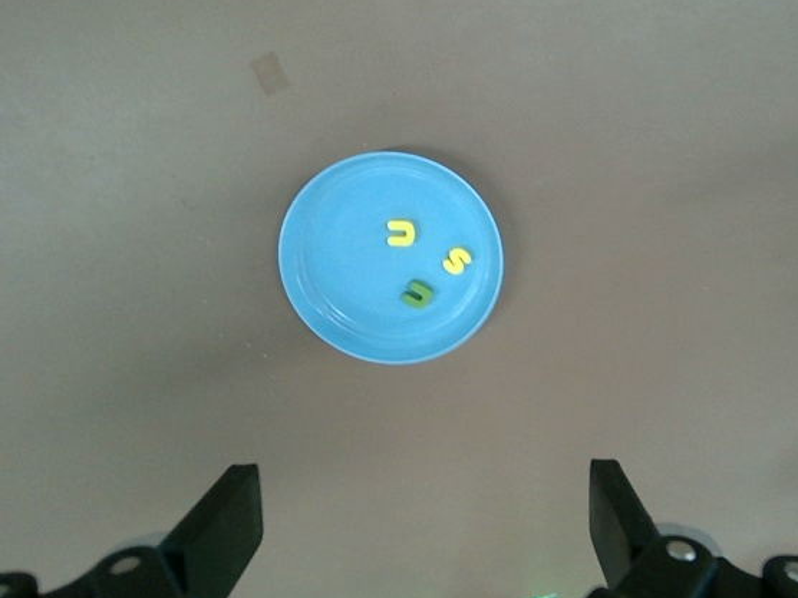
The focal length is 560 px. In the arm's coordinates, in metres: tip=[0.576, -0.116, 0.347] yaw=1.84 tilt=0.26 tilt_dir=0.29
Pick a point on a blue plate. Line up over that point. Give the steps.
Blue plate: pixel (383, 301)
Where the gripper would land: (448, 201)
Error right in the picture: about -0.063 m
Error up in the picture: about -0.095 m
Picture right, in the arm's axes = (cos(yaw), sin(yaw)) = (cos(1.84), sin(1.84)) = (-0.266, 0.964)
Picture up, in the arm's axes = (-sin(yaw), cos(yaw)) = (-0.964, -0.266)
Move = error right * picture right + error up * picture up = -0.063 * (-0.266, 0.964) + (-0.095) * (-0.964, -0.266) = (0.108, -0.035) m
Target = tip + move = (0.576, -0.116) + (0.108, -0.035) = (0.684, -0.151) m
Length of the move = sqrt(0.108^2 + (-0.035)^2) = 0.114 m
Already lined up (within 0.02 m)? 0.114 >= 0.02, so no
